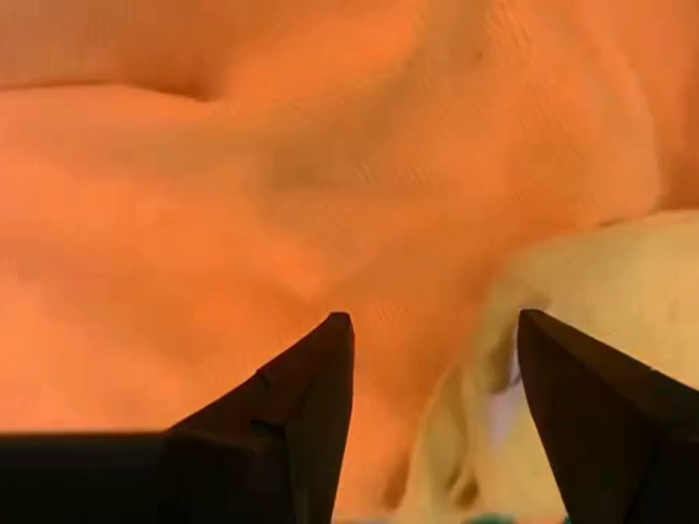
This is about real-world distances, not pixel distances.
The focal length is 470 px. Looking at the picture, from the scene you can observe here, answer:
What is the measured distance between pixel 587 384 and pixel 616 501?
0.055 ft

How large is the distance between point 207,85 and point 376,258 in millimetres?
61

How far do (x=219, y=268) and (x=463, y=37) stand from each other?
0.289 ft

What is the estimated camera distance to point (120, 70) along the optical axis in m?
0.12

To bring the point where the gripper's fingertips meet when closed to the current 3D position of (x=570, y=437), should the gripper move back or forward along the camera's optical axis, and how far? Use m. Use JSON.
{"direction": "back", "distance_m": 0.029}

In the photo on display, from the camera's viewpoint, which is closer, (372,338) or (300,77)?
(300,77)

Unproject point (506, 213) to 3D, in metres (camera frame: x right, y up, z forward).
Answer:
(0.043, 0.013, 0.126)

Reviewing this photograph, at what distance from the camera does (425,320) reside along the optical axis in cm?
13.9

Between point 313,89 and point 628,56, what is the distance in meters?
0.08

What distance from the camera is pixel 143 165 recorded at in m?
0.13

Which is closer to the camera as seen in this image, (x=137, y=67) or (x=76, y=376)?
(x=137, y=67)

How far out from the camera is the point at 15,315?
0.14 metres

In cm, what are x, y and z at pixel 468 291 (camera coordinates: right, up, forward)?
(3.5, -0.9, 13.5)

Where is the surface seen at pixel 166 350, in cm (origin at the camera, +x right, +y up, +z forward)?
(-5.1, -2.5, 13.8)

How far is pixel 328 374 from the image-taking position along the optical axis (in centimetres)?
7.8

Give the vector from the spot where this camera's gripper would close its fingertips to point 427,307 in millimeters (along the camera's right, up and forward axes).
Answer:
(3, 5, 29)

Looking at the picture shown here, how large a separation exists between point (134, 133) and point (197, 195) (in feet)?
0.07

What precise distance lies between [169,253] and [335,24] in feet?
0.25

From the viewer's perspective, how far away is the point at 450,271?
0.13 m

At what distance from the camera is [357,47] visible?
0.341ft

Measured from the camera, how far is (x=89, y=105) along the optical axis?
12.0 centimetres

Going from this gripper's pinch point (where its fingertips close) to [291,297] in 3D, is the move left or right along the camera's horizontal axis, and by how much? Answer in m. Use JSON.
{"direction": "left", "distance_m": 0.036}

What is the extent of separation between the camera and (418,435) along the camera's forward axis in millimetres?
137

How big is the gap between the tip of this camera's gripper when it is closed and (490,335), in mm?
27
